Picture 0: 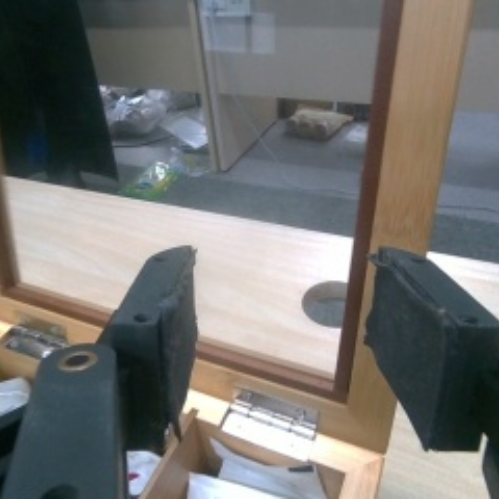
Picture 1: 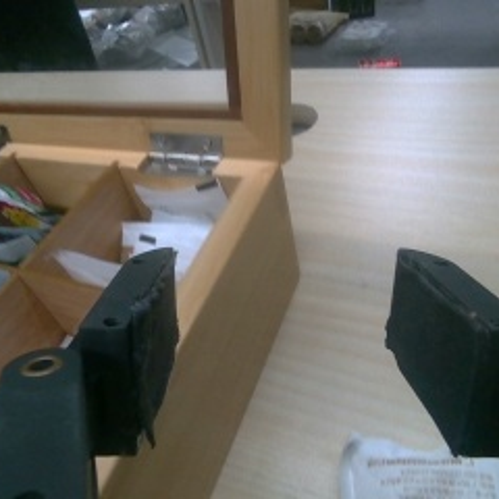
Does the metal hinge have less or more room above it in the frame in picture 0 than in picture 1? more
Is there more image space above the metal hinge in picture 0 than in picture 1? yes
